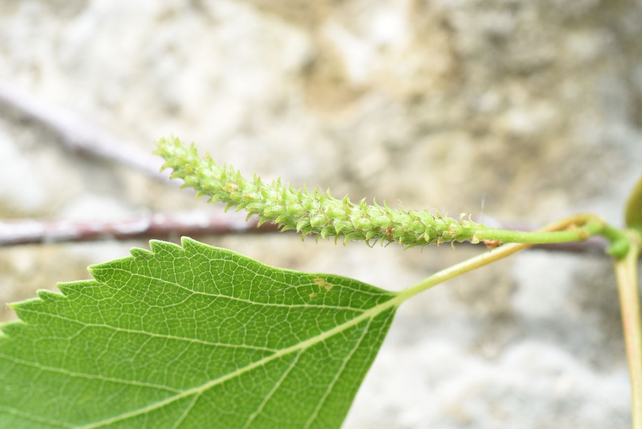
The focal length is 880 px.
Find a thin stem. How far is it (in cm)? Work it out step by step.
Pixel: (487, 258)
Opposite edges: (400, 295), (586, 214)
Size in pixels = √((586 - 400)² + (295 - 214)²) = 203 px
Real size ≈ 1.4 cm
Distance from the camera = focal length · real size / size in pixels = 880 · 1.4 / 203 = 6.1 cm
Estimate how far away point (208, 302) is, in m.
0.061
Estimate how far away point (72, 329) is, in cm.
6.1
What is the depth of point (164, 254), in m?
0.060
